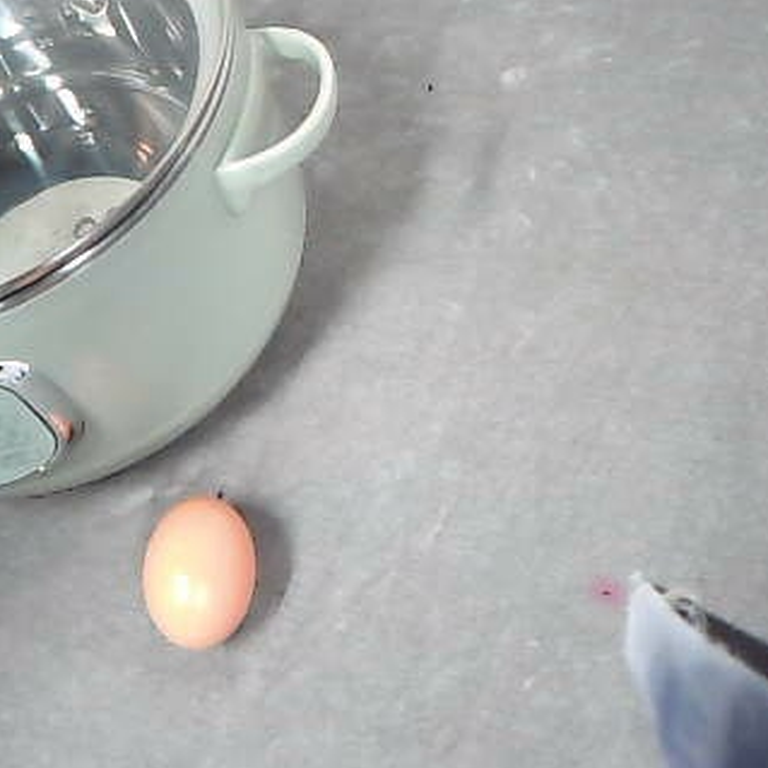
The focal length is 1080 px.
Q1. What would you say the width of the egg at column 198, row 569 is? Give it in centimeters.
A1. Around 4.2 cm across.

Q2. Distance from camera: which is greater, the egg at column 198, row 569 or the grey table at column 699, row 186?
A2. The grey table is farther.

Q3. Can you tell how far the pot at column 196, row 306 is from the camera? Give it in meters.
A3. Roughly 0.402 m.

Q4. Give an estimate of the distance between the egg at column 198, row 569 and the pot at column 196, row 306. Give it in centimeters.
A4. Roughly 9.7 cm in a straight line.

